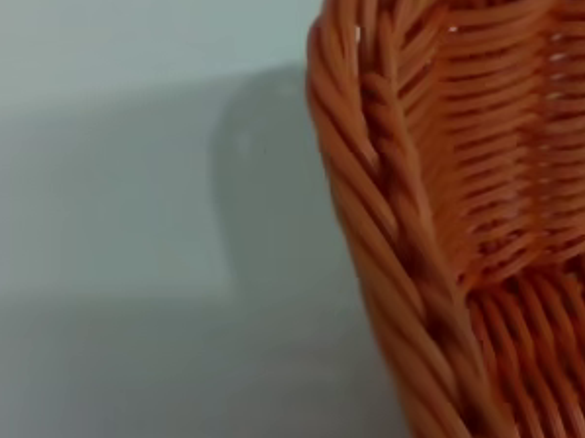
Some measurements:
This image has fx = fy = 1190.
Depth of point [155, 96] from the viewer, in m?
0.329
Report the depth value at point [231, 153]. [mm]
324
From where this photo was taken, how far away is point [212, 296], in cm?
30.5
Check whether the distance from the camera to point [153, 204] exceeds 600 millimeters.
no
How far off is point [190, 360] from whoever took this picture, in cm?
29.6
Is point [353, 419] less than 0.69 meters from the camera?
yes
